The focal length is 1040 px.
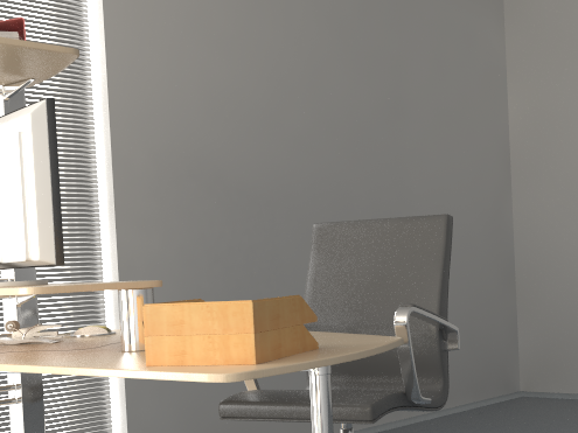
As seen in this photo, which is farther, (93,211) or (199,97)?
(199,97)

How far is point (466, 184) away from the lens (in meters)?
6.23

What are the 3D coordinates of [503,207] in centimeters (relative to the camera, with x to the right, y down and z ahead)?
(136, -6, 652)

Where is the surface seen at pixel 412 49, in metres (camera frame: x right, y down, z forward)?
(0.70, -0.94, 5.92)

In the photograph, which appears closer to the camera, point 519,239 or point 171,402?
point 171,402

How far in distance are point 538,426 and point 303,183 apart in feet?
5.82

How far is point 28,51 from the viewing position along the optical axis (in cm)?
262

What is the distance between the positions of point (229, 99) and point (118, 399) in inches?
57.9

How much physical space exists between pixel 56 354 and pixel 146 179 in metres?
2.16

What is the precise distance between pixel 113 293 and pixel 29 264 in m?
1.92

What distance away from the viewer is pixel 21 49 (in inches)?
102

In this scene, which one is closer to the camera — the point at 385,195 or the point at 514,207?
the point at 385,195

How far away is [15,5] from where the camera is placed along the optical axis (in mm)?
4196

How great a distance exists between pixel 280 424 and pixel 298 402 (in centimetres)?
222

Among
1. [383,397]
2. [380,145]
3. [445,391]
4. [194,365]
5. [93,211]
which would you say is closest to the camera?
[194,365]

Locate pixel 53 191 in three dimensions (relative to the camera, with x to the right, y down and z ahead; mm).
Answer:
(-526, -52, 2380)

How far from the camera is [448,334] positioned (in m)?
3.12

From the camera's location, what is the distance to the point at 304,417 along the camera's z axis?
2.78 meters

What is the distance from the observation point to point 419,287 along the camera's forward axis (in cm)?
317

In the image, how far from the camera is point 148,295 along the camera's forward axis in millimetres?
2355

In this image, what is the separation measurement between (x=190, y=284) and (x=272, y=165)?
777 mm

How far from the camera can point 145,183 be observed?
448cm

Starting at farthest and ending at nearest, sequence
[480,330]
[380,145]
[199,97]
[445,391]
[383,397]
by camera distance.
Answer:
[480,330] → [380,145] → [199,97] → [445,391] → [383,397]
